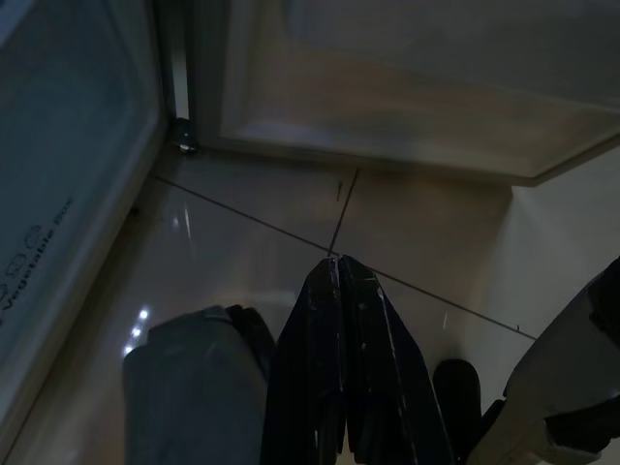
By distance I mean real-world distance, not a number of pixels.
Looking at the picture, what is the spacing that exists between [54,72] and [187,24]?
11.8cm

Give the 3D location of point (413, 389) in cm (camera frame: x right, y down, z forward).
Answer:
(1.7, 2.7, 6.6)

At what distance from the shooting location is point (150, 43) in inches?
15.23

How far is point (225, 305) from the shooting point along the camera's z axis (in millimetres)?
523

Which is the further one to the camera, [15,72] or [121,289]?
[121,289]

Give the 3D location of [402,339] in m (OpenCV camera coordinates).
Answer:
(0.017, 0.021, 0.075)

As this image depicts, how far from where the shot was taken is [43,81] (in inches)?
10.59

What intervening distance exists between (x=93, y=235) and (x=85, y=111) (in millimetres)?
133

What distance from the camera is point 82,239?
0.411m

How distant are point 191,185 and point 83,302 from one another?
201mm

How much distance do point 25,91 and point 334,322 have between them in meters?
0.279

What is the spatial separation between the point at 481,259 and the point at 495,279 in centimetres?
3.8

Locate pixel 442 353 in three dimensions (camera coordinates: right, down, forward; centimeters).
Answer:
(18.8, 17.8, 57.4)

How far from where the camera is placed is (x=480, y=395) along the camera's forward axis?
1.827ft

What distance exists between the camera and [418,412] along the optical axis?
2.49 inches

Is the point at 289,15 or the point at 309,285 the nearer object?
the point at 309,285

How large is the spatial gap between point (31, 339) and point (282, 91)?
34.6cm

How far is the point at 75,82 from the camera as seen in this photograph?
31.7 centimetres

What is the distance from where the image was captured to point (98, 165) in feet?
1.385

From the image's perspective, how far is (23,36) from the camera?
22.5 cm

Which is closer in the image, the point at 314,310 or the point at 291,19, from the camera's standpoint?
the point at 314,310

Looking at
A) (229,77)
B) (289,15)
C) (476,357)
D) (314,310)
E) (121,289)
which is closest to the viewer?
(314,310)

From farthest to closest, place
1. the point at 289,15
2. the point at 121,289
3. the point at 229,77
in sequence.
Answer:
1. the point at 121,289
2. the point at 229,77
3. the point at 289,15
